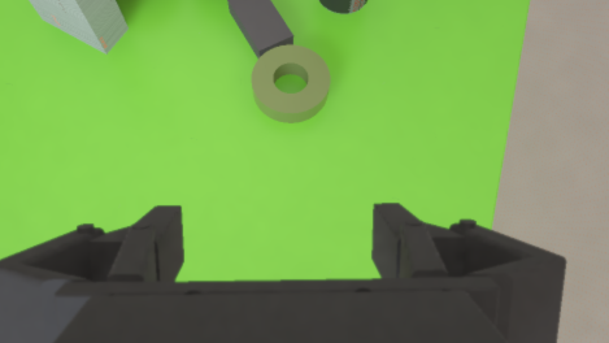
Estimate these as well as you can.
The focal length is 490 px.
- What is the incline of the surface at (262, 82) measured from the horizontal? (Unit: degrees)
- 0°
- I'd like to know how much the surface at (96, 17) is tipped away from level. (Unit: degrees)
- 90°
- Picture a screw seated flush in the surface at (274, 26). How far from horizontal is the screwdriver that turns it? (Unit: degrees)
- 90°
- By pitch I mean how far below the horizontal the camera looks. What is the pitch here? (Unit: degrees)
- 69°
